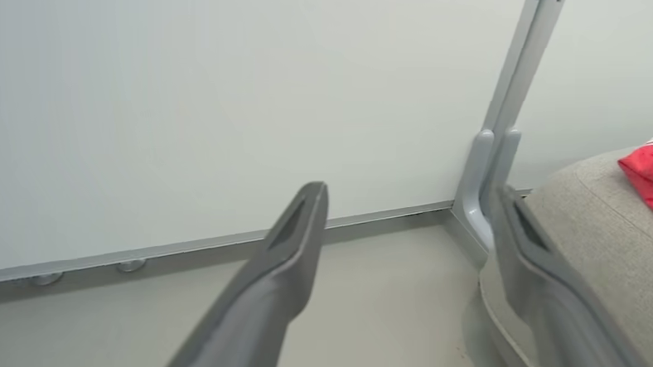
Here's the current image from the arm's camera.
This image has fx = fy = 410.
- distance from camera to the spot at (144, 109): 510 millimetres
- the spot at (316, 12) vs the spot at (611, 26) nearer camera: the spot at (316, 12)
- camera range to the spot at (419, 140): 668 millimetres
